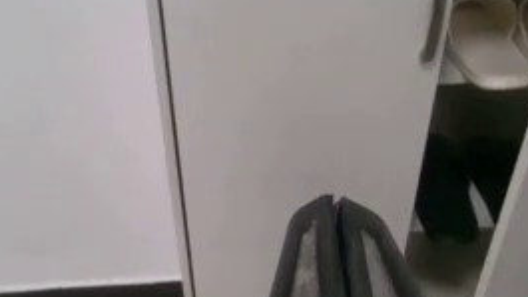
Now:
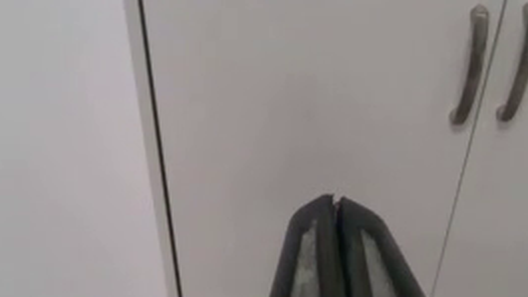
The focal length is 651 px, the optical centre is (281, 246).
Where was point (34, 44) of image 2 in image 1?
[54, 8]
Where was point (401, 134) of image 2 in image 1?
[378, 71]
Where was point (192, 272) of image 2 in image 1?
[197, 198]
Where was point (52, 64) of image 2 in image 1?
[70, 27]
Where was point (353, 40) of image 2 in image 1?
out of view
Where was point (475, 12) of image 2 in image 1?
out of view
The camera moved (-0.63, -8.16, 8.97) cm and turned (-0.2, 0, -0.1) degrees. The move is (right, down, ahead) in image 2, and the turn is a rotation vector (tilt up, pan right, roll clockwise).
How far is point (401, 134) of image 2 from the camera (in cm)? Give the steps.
Same point in image 1: (378, 71)
Lens distortion: small
Corrected for the turn = (378, 71) rotated by (0.2, 0, 0.1) degrees = (378, 69)
Shift in y = 69 - 134 = -65 px
Pixels from centre = 69 - 246 = -177 px
Depth = (focal length × move down - pixels from centre × move ahead) / shift = (651 × (-8.16) - (-177) × 8.97) / (-65) = (-5312.16 - (-1587.69)) / (-65) = -3724.47 / (-65) = 57.3 cm
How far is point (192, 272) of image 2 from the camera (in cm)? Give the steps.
Same point in image 1: (197, 198)
Lens distortion: small
Corrected for the turn = (197, 198) rotated by (0.2, 0, 0.1) degrees = (197, 196)
Shift in y = 196 - 272 = -76 px
Pixels from centre = 196 - 246 = -50 px
Depth = (focal length × move down - pixels from centre × move ahead) / shift = (651 × (-8.16) - (-50) × 8.97) / (-76) = (-5312.16 - (-448.5)) / (-76) = -4863.66 / (-76) = 64.0 cm
